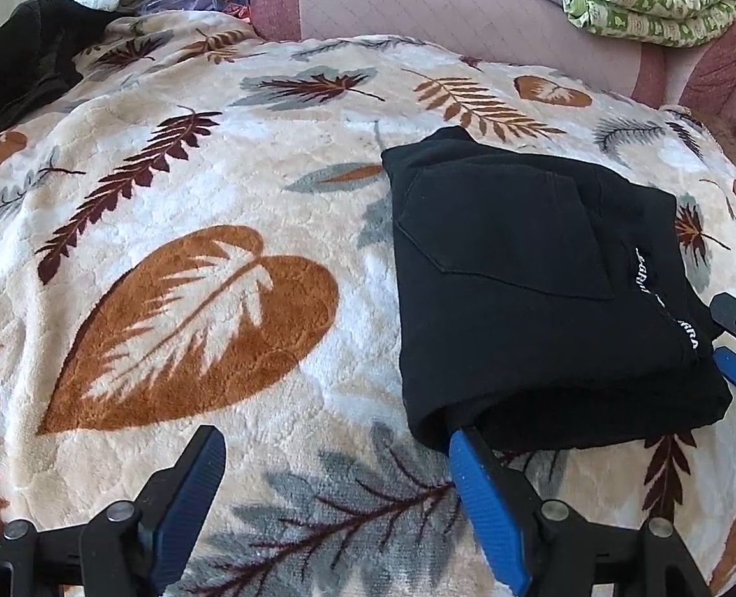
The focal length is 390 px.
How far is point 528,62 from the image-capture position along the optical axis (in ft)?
1.821

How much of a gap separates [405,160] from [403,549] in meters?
0.201

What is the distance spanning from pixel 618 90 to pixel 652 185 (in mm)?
403

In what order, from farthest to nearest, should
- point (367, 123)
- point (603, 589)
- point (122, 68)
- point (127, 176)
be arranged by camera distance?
point (122, 68)
point (367, 123)
point (127, 176)
point (603, 589)

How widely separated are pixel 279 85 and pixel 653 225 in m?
0.369

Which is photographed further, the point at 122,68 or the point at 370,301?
the point at 122,68

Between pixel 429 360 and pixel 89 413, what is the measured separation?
0.491 feet

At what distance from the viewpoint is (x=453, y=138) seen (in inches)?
10.13

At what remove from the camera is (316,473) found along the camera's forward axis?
0.139 meters

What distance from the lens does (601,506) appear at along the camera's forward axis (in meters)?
0.136

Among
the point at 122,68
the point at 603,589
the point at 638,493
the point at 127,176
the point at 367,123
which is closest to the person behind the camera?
the point at 603,589

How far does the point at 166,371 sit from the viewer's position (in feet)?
0.516

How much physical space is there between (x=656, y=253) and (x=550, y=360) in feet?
0.449

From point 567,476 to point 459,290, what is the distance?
96 mm

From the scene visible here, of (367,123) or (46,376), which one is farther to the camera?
(367,123)

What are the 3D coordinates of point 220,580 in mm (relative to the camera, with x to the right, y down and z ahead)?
(-54, 107, 113)

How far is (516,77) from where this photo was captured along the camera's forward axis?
1.533 feet

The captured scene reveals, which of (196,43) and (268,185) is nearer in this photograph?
(268,185)

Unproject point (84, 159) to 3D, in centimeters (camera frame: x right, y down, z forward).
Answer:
(-23.4, -12.3, 25.2)

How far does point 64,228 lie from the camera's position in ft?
0.689

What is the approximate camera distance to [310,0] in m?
0.502

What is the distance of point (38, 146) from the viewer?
282mm

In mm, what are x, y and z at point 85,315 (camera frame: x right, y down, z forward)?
(-150, 6, 170)
